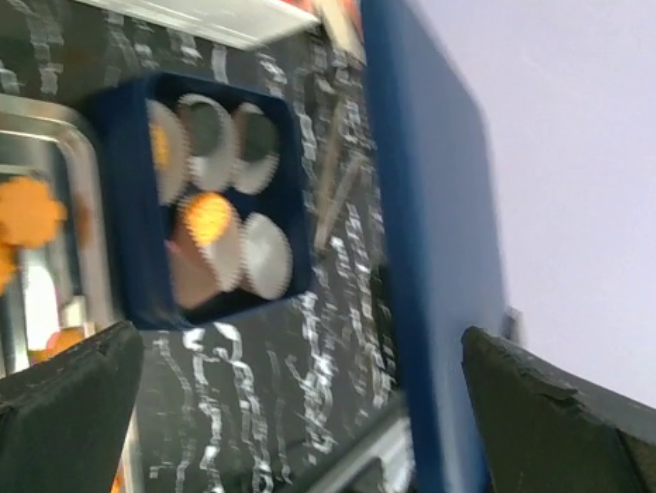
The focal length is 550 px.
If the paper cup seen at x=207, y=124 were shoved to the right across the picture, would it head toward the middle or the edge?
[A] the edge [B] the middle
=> B
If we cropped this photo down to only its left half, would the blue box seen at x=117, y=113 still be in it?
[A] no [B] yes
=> B
